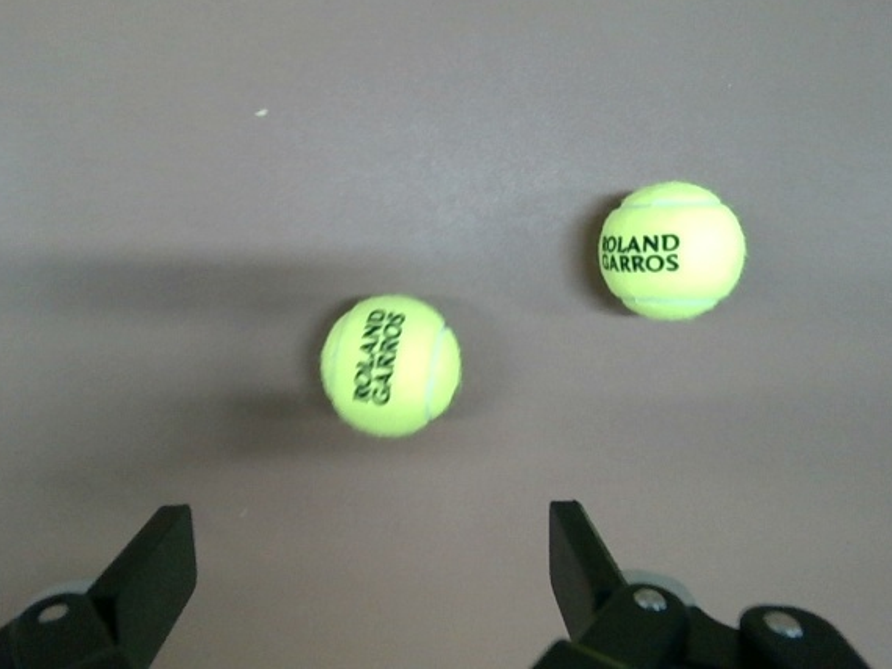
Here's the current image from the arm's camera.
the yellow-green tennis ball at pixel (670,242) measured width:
0.063 metres.
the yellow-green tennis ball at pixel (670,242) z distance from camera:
0.277 metres.
